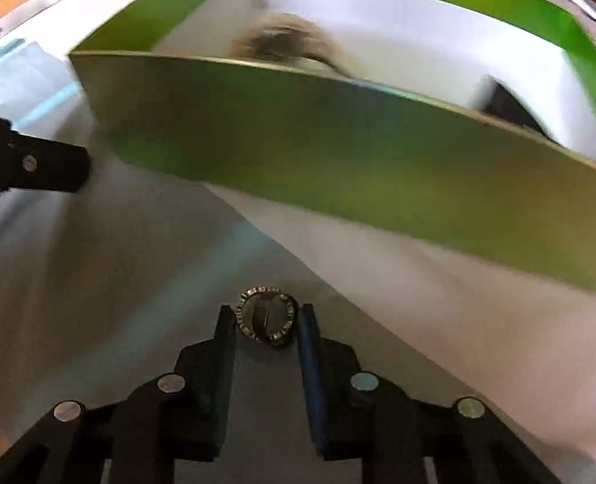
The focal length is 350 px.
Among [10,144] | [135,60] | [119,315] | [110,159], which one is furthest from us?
[110,159]

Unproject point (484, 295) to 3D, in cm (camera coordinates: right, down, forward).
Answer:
(8.3, 2.4, 14.0)

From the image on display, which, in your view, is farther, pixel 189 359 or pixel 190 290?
pixel 190 290

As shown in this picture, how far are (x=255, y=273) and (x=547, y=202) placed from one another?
117mm

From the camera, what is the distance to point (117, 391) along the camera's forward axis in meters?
0.12

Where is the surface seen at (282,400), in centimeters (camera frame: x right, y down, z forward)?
(-0.5, 5.8, 12.0)

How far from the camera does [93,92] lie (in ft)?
0.41

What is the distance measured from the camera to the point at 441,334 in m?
0.13

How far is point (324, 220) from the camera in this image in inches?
6.19

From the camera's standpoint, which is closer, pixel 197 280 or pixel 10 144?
pixel 10 144

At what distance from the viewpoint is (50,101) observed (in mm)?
206

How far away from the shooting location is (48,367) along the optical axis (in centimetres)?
11.7

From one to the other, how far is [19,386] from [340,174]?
16.5cm

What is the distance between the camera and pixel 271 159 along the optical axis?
0.13m

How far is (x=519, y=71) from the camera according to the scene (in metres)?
0.23

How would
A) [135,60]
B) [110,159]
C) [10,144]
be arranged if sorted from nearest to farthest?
[10,144] < [135,60] < [110,159]

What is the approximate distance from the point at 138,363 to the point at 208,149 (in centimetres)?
9.2

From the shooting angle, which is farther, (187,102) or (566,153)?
(187,102)

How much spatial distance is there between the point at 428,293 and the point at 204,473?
0.371 feet

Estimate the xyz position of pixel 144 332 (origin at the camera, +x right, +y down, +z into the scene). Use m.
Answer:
(-0.061, 0.037, 0.130)

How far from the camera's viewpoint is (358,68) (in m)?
0.22

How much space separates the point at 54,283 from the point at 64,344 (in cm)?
3.1

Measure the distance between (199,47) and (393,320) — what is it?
8.11 inches
